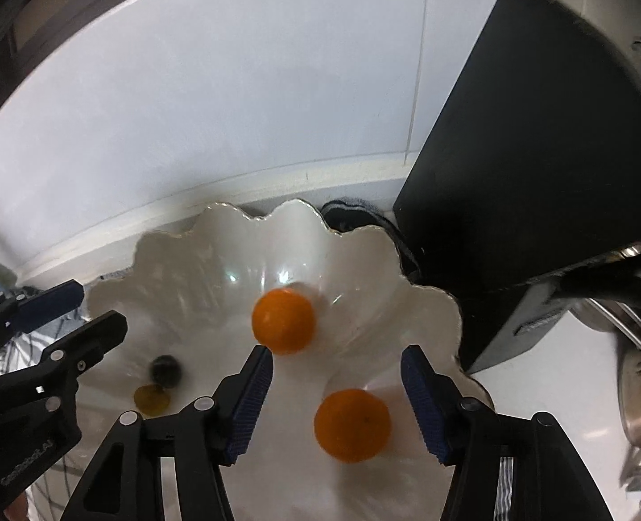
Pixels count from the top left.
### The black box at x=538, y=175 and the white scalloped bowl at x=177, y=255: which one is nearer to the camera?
black box

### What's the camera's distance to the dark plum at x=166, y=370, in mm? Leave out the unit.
172

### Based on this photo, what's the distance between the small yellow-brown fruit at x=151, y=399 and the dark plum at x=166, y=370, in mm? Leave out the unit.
27

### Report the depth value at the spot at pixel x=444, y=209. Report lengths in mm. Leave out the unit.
154

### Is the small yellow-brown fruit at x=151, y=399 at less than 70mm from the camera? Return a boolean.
False

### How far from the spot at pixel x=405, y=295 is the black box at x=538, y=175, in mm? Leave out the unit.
107

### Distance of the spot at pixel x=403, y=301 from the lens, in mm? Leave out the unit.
162

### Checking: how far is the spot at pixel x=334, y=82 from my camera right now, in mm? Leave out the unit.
177

